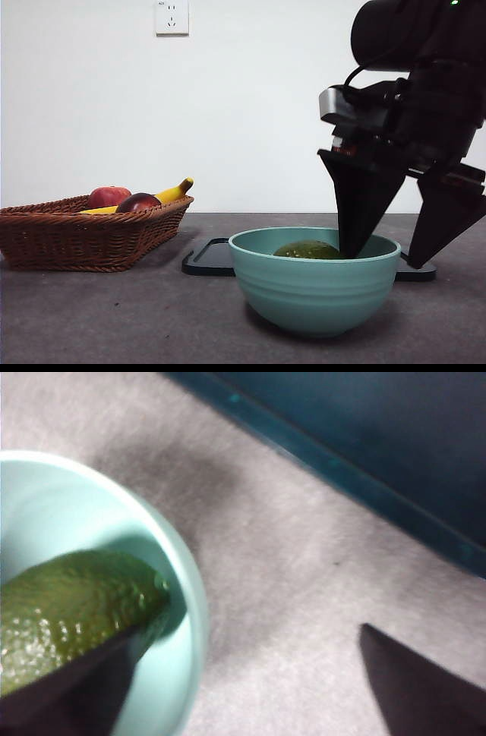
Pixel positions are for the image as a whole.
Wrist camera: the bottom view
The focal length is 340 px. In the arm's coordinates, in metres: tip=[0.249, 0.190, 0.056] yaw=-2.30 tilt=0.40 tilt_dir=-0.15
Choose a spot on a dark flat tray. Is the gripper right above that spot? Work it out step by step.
Dark flat tray: pixel (364, 417)
Going straight down, the gripper lands at: (266, 615)
Offset right in the image: about 0.039 m
Offset up in the image: about 0.083 m
Image right, in the arm's axes = (cos(yaw), sin(yaw)) = (cos(-2.30), sin(-2.30)) = (-0.666, -0.746)
Image up, in the arm's axes = (-sin(yaw), cos(yaw)) = (0.746, -0.666)
Move = offset right * image right + offset up * image up = 0.039 * (-0.666, -0.746) + 0.083 * (0.746, -0.666) = (0.036, -0.084) m
Goal = tip + move = (0.249, 0.190) + (0.036, -0.084) = (0.285, 0.106) m
Distance to move = sqrt(0.036^2 + (-0.084)^2) = 0.091 m
Lined up (within 0.02 m)? 0.091 >= 0.02, so no
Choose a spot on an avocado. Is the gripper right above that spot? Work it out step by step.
Avocado: pixel (69, 608)
Going straight down, the gripper lands at: (266, 615)
Offset right in the image: about -0.053 m
Offset up in the image: about 0.011 m
Image right, in the arm's axes = (cos(yaw), sin(yaw)) = (cos(-2.30), sin(-2.30)) = (-0.666, -0.746)
Image up, in the arm's axes = (-sin(yaw), cos(yaw)) = (0.746, -0.666)
Move = offset right * image right + offset up * image up = -0.053 * (-0.666, -0.746) + 0.011 * (0.746, -0.666) = (0.044, 0.032) m
Goal = tip + move = (0.249, 0.190) + (0.044, 0.032) = (0.293, 0.222) m
Distance to move = sqrt(0.044^2 + 0.032^2) = 0.054 m
Lined up (within 0.02 m)? 0.054 >= 0.02, so no
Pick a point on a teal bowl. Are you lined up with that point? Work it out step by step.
Teal bowl: pixel (191, 585)
Going straight down, the gripper lands at: (266, 615)
Offset right in the image: about -0.014 m
Offset up in the image: about 0.020 m
Image right, in the arm's axes = (cos(yaw), sin(yaw)) = (cos(-2.30), sin(-2.30)) = (-0.666, -0.746)
Image up, in the arm's axes = (-sin(yaw), cos(yaw)) = (0.746, -0.666)
Move = offset right * image right + offset up * image up = -0.014 * (-0.666, -0.746) + 0.020 * (0.746, -0.666) = (0.024, -0.003) m
Goal = tip + move = (0.249, 0.190) + (0.024, -0.003) = (0.273, 0.187) m
Distance to move = sqrt(0.024^2 + (-0.003)^2) = 0.024 m
Lined up (within 0.02 m)? 0.024 >= 0.02, so no
